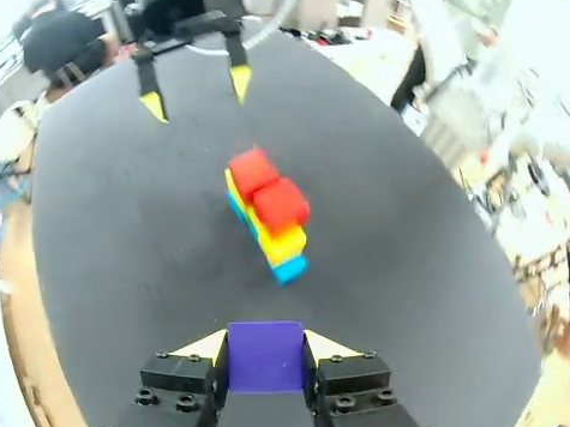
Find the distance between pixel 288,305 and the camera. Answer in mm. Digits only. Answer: 267
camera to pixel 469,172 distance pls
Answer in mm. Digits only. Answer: 1207
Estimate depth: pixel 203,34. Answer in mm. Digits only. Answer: 227
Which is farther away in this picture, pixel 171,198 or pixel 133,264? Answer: pixel 171,198
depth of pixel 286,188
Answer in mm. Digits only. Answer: 192
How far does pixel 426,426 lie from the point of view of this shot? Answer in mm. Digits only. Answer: 203
